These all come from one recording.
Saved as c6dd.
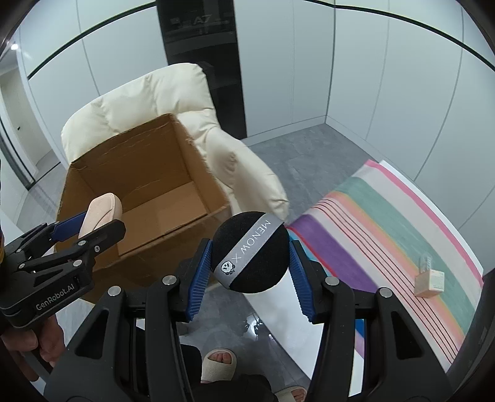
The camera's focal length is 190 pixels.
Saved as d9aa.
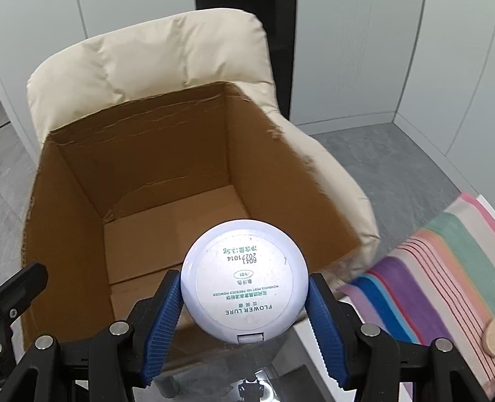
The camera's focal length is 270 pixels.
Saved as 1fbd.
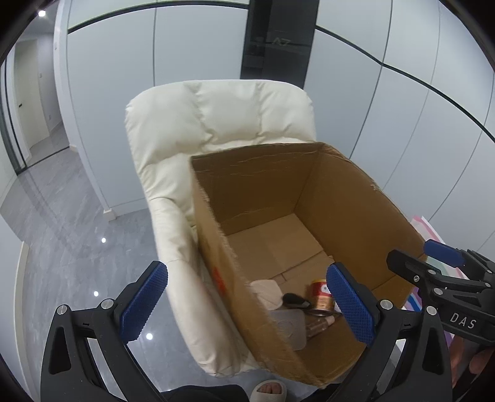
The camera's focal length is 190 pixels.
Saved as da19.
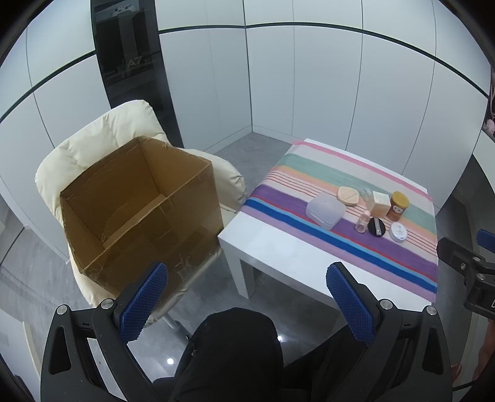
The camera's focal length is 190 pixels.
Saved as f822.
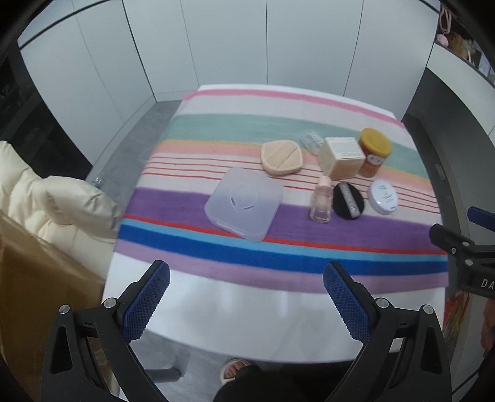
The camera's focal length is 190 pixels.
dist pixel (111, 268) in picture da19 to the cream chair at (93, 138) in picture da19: 529 millimeters
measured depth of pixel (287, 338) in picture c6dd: 237 millimeters
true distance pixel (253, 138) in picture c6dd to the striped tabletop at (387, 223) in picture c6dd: 1092 millimeters
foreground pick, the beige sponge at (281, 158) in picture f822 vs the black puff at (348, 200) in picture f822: the black puff
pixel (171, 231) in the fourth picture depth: 293 millimeters
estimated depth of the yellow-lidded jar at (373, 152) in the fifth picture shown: 222 millimeters
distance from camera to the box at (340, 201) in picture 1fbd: 358 millimeters
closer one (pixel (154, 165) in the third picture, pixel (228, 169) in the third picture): pixel (228, 169) in the third picture
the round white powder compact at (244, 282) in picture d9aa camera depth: 107 millimeters
